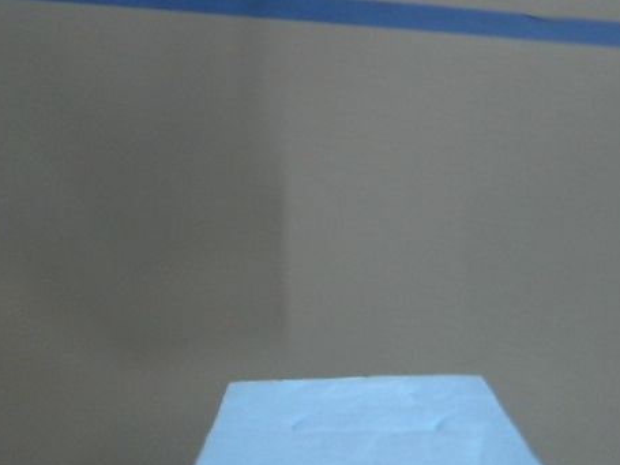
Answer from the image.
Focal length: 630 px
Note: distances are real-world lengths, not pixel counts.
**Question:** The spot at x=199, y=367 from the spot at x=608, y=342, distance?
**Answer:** 15.4 cm.

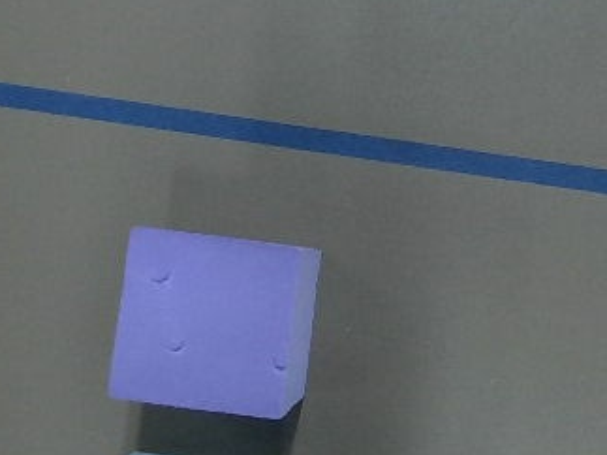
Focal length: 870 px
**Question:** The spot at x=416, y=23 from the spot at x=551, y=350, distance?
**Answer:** 14.8 cm.

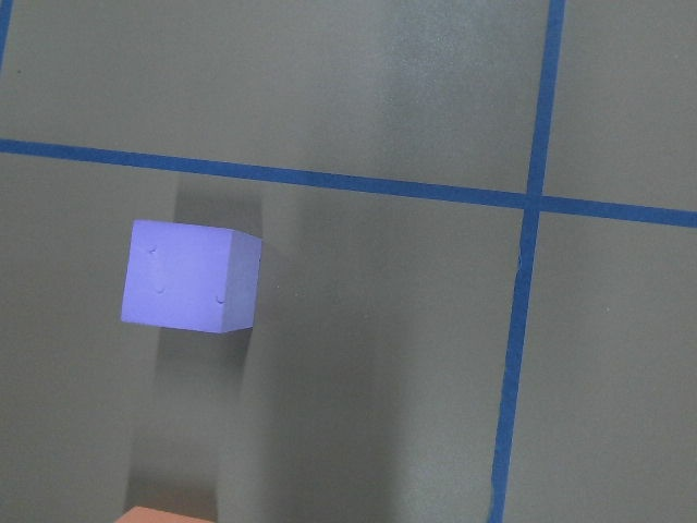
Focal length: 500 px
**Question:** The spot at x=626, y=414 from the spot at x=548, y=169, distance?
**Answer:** 16.3 cm.

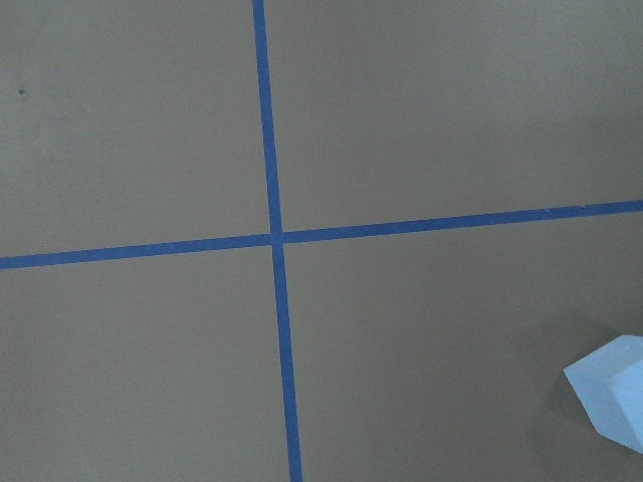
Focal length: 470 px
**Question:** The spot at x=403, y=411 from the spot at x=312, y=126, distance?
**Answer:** 25.9 cm.

